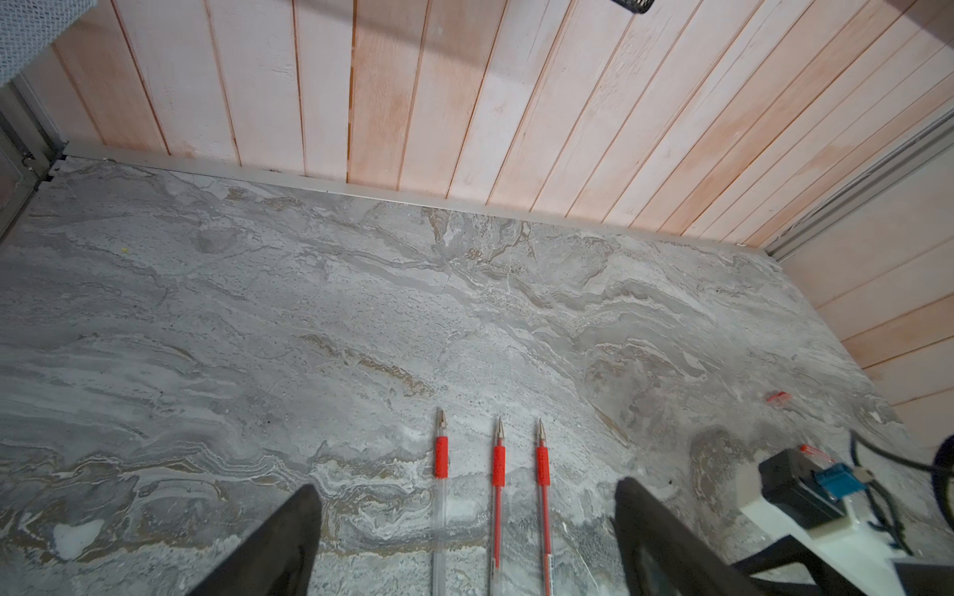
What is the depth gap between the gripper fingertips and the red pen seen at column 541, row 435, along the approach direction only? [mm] 164 mm
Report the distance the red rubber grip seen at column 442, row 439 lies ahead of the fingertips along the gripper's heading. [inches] 5.4 in
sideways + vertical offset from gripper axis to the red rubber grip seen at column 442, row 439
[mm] 22 mm to the left, then 129 mm down
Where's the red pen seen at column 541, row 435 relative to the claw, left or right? right
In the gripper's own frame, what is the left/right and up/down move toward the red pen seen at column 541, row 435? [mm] 68 mm to the right, then 154 mm down
